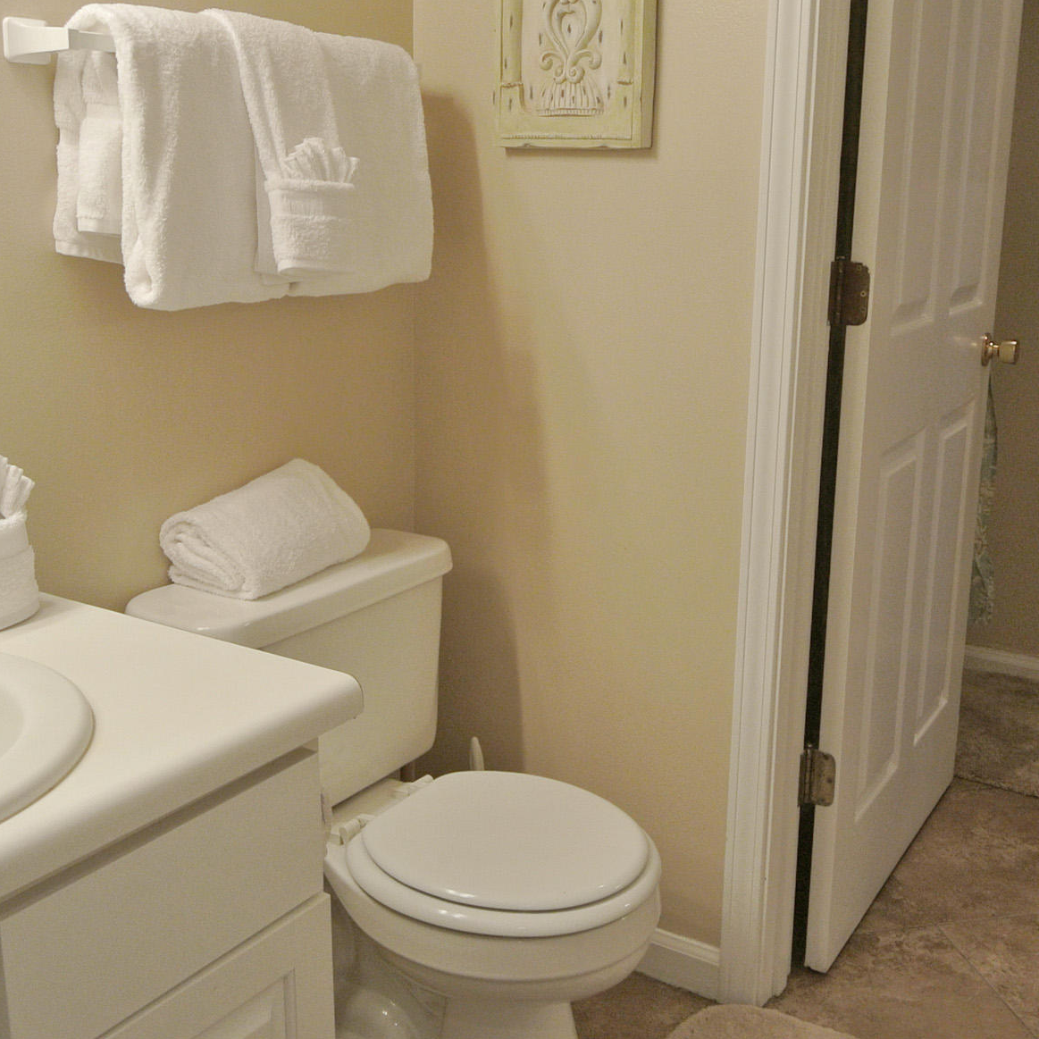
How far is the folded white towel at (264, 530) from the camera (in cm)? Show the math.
Edges: (171, 579), (349, 495)
Actual span ≈ 27.4 cm
Span in pixels = √((349 - 171)² + (579 - 495)²) = 197 px
Focal length ≈ 1290 px
Distance = focal length · actual span / span in pixels = 1290 · 27.4 / 197 = 179.4 cm
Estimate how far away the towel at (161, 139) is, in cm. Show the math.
Edges: (169, 8), (169, 309)
Actual span ≈ 35.0 cm
Span in pixels = 309 - 8 = 301 px
Distance = focal length · actual span / span in pixels = 1290 · 35.0 / 301 = 150.0 cm
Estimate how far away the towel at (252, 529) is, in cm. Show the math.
Edges: (170, 578), (350, 496)
Actual span ≈ 27.4 cm
Span in pixels = √((350 - 170)² + (578 - 496)²) = 198 px
Distance = focal length · actual span / span in pixels = 1290 · 27.4 / 198 = 178.5 cm
